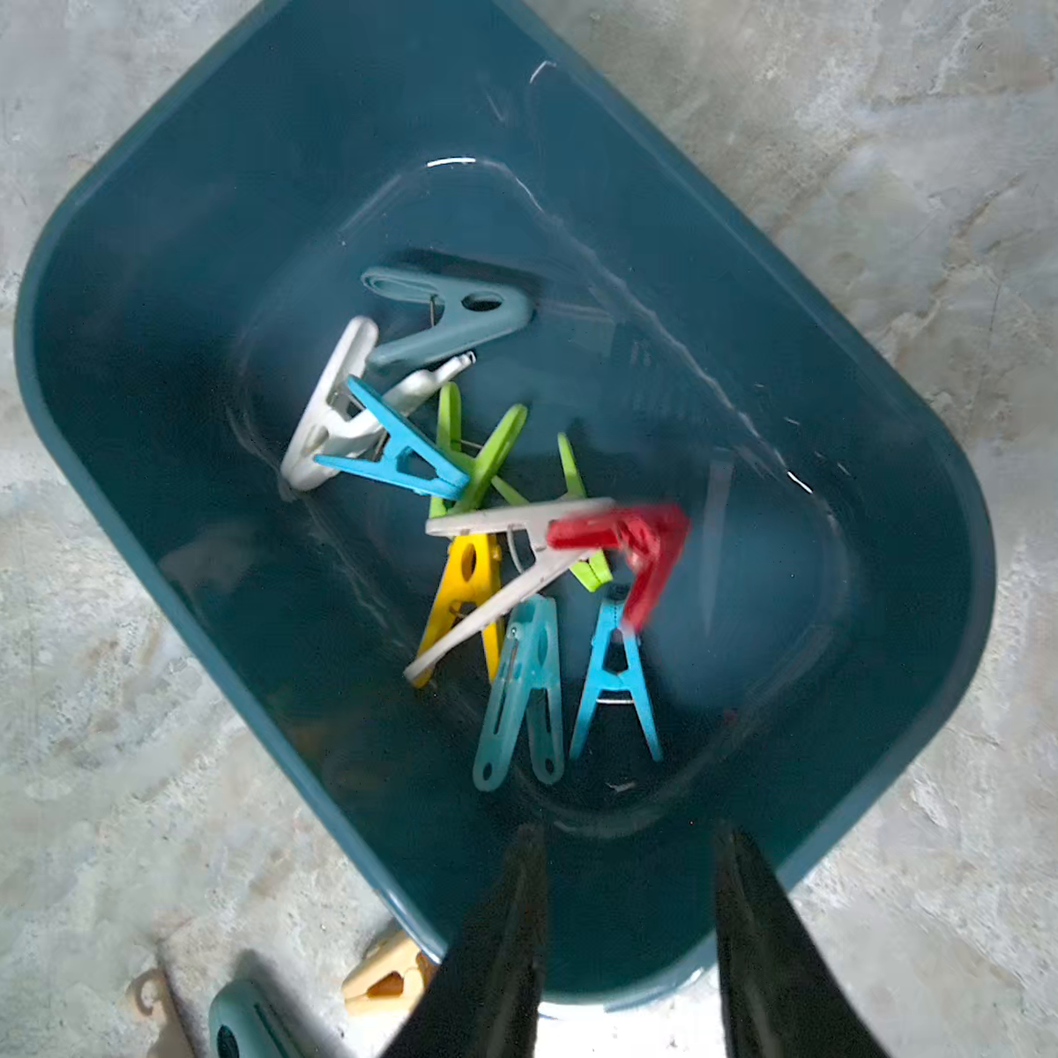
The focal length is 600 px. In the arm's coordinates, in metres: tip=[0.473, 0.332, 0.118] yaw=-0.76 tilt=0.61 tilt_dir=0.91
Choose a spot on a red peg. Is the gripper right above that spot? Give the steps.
Red peg: pixel (641, 531)
Spot straight below the gripper: (634, 738)
Error right in the image ~ 0.002 m
Error up in the image ~ 0.060 m
Image right, in the arm's axes = (cos(yaw), sin(yaw)) = (cos(-0.76), sin(-0.76)) = (0.725, -0.689)
Image up, in the arm's axes = (-sin(yaw), cos(yaw)) = (0.689, 0.725)
Move = error right * image right + error up * image up = 0.002 * (0.725, -0.689) + 0.060 * (0.689, 0.725) = (0.043, 0.042) m
Target = tip + move = (0.473, 0.332) + (0.043, 0.042) = (0.516, 0.374) m
Length of the move = sqrt(0.043**2 + 0.042**2) = 0.060 m
Lined up (within 0.02 m)? 0.060 >= 0.02, so no
